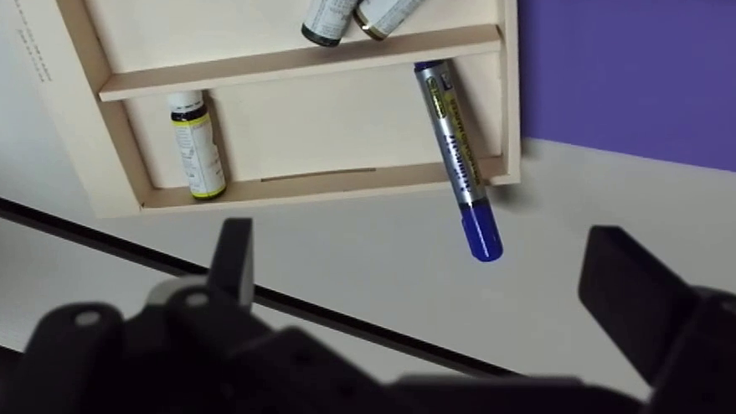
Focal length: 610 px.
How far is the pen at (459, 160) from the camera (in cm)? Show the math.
Real span ≈ 12.3 cm
Endpoints: (430, 61), (490, 261)
Span in the image = √((490 - 430)² + (261 - 61)²) = 209 px
Distance from the camera = focal length × real span / span in the image = 610 × 12.3 / 209 = 35.9 cm
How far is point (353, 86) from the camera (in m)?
0.379
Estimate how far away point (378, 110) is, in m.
0.385
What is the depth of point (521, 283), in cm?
44.9
